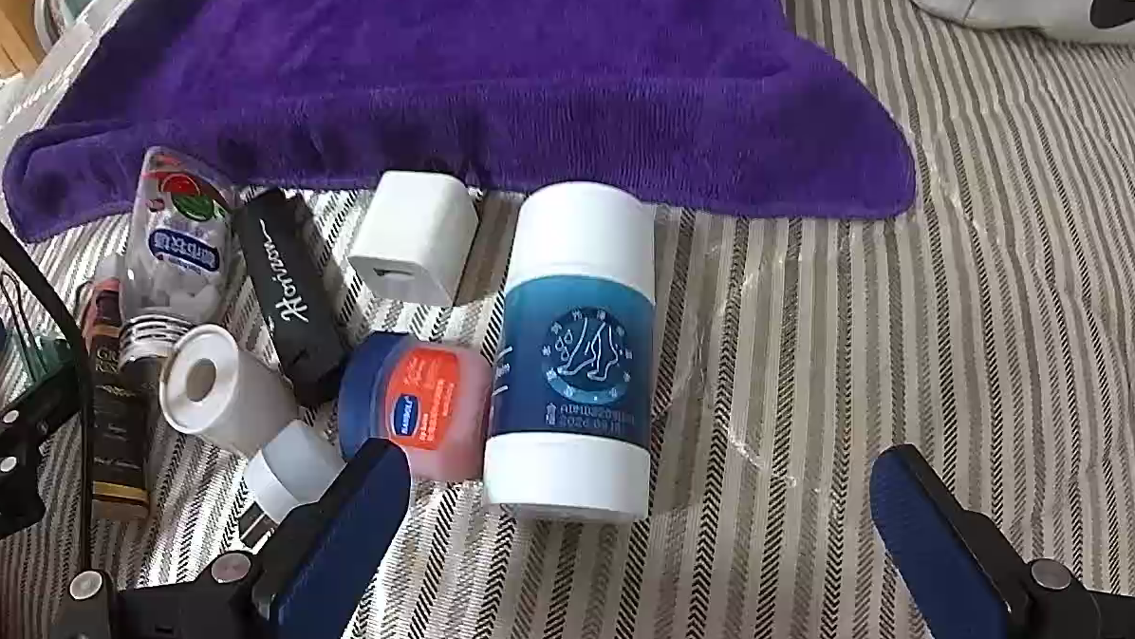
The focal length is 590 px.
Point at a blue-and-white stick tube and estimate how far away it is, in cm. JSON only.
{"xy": [567, 449], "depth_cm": 10.8}
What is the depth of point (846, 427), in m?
0.141
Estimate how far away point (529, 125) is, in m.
0.153
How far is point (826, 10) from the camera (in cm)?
22.6
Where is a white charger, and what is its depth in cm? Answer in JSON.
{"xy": [414, 239], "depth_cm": 14.1}
